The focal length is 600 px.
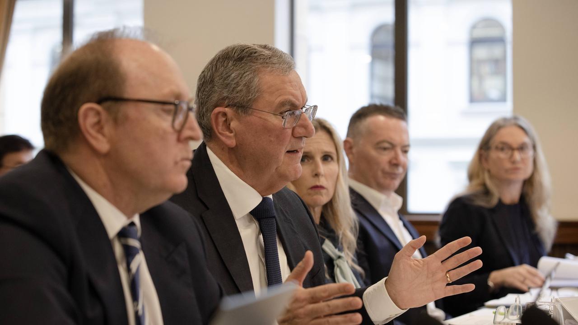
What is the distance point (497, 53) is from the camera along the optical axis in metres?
7.24

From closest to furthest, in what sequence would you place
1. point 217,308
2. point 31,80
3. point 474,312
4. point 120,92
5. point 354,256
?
point 120,92 → point 217,308 → point 474,312 → point 354,256 → point 31,80

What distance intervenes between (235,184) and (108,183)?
0.72 metres

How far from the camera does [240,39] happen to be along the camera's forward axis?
547 cm

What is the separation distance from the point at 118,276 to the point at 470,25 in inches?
235

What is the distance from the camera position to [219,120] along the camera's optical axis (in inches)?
77.8

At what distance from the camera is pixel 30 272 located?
0.99m

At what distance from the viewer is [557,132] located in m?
4.77

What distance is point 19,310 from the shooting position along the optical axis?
3.10 ft

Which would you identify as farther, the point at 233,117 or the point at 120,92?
the point at 233,117

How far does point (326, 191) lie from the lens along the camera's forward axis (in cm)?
274

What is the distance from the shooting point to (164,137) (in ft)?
3.99

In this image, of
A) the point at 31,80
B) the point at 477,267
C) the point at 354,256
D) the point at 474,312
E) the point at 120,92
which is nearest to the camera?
the point at 120,92

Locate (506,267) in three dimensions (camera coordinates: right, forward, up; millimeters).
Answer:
(1337, 3688, -647)

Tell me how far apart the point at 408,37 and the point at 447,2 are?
112 cm

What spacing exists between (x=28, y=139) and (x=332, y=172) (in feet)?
9.68

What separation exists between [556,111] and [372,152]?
2178 mm

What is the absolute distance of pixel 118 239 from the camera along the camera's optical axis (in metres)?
1.19

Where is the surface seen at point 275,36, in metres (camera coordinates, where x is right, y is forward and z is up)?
(-0.12, 5.34, 1.12)

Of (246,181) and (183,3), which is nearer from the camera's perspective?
(246,181)

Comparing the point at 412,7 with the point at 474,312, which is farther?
the point at 412,7

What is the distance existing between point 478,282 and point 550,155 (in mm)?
1902

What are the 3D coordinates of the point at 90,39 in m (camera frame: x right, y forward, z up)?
(-0.40, 1.22, 0.25)
